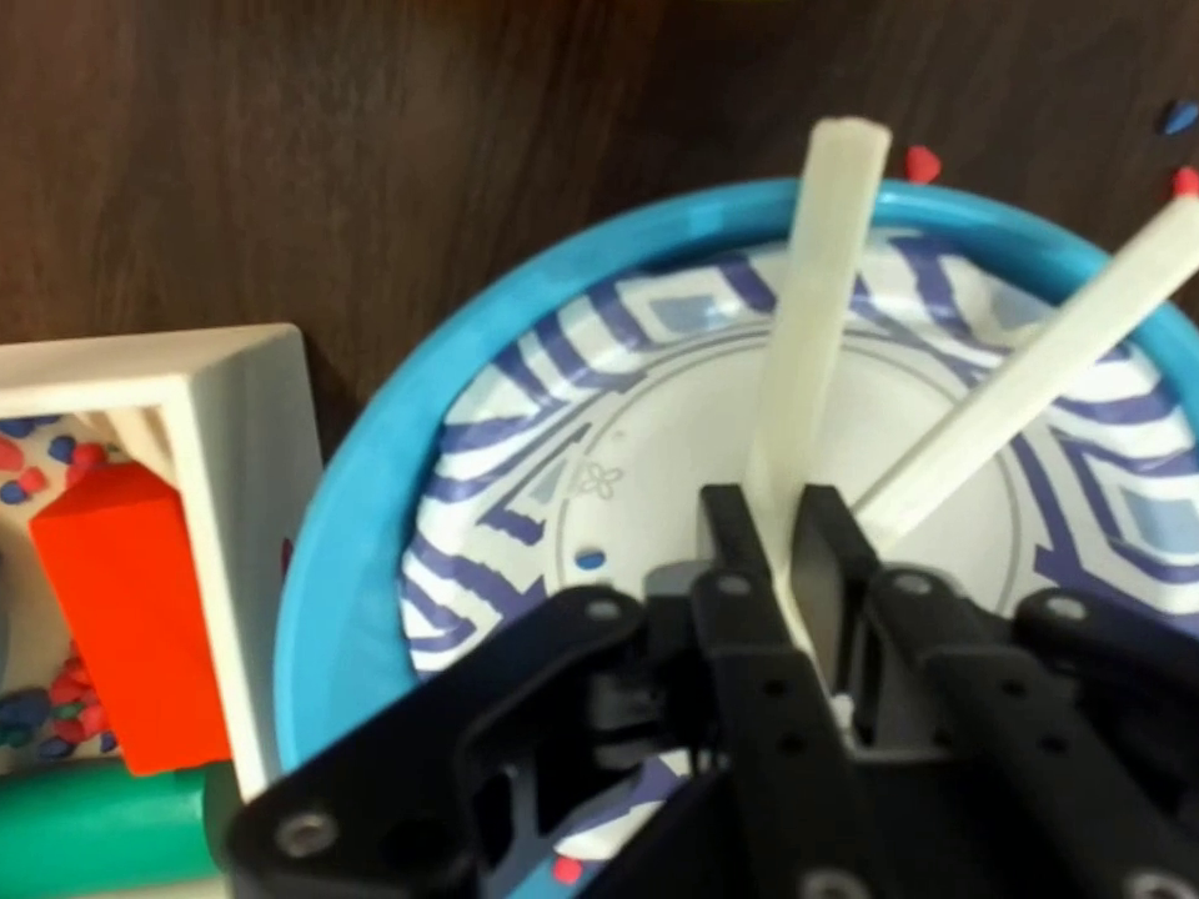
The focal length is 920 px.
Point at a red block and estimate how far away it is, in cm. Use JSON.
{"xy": [110, 528], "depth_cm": 17.1}
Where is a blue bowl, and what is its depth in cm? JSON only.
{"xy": [342, 669], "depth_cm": 16.0}
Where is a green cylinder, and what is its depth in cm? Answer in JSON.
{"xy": [76, 828], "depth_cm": 20.0}
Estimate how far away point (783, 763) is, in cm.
8.6
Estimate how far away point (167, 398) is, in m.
0.14
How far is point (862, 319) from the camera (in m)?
0.15
